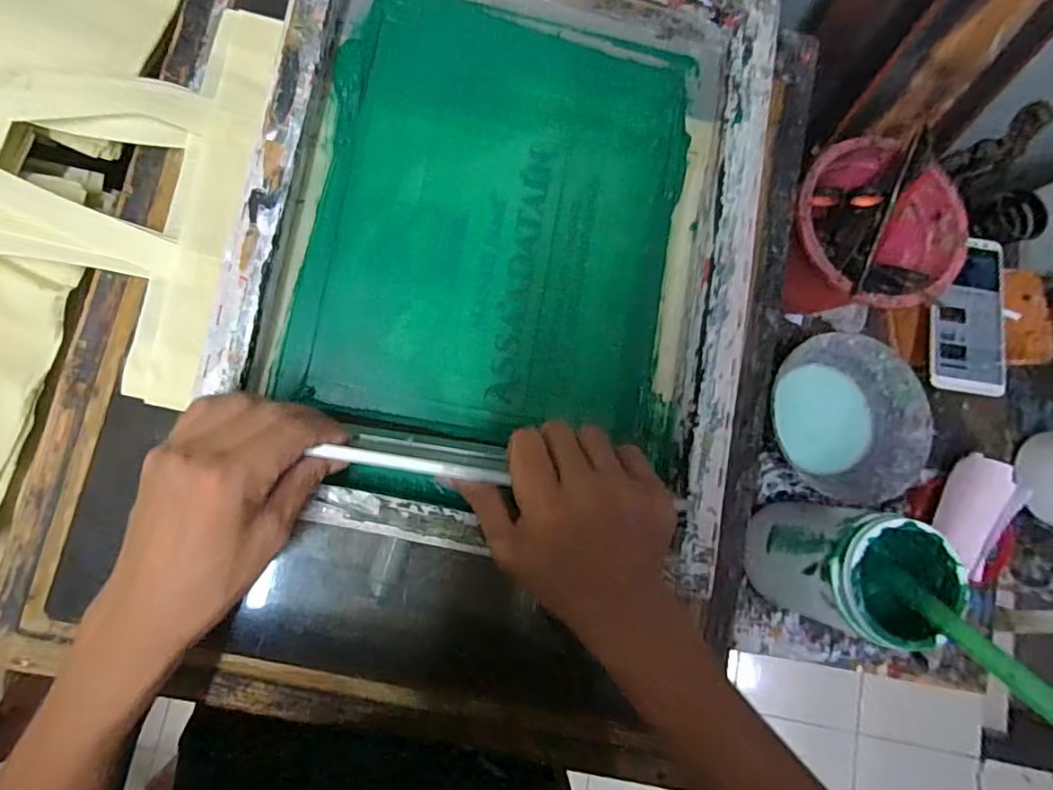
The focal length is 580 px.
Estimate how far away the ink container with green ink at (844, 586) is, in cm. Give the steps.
Opposite edges: (745, 539), (967, 606)
True size: about 19.9 cm
Size in pixels = sqrt((967 - 745)^2 + (606 - 539)^2) = 232 px
Depth = focal length * true size / size in pixels = 580 * 19.9 / 232 = 49.8 cm
